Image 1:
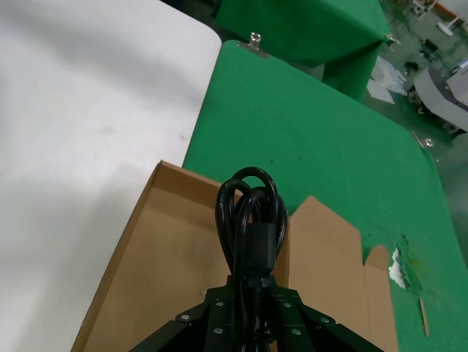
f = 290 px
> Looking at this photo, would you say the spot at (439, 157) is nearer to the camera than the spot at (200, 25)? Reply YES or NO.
NO.
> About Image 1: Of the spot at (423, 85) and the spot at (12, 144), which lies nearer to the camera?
The spot at (12, 144) is nearer.
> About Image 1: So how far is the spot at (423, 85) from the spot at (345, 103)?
238.4 cm or so.
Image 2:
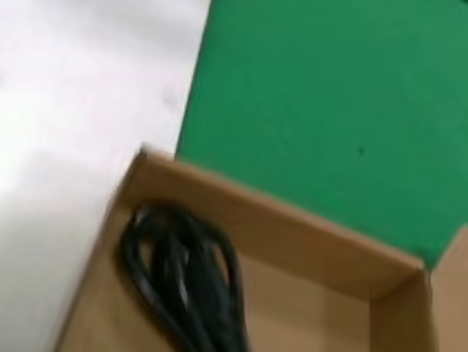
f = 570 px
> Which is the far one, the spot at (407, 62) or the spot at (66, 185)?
The spot at (407, 62) is farther.
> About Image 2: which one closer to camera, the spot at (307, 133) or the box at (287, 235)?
Closer: the box at (287, 235)
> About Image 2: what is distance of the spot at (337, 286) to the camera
Somewhere near 35.2 cm.
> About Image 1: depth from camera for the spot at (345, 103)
It's about 68.4 cm away.
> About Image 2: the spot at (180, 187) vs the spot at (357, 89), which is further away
I think the spot at (357, 89).
